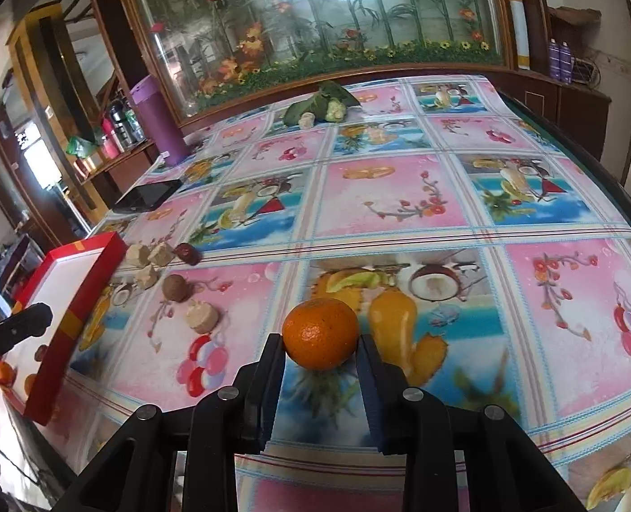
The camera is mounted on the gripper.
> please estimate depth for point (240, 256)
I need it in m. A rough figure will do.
Point (240, 256) sits about 0.23 metres away.
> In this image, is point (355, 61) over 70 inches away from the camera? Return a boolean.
false
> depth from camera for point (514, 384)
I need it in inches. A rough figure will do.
Close to 4 inches.
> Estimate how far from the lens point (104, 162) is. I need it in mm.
1494 millimetres.
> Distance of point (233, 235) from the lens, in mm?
About 253 millimetres from the camera.
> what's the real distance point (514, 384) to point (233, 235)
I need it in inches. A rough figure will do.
Looks like 10 inches.
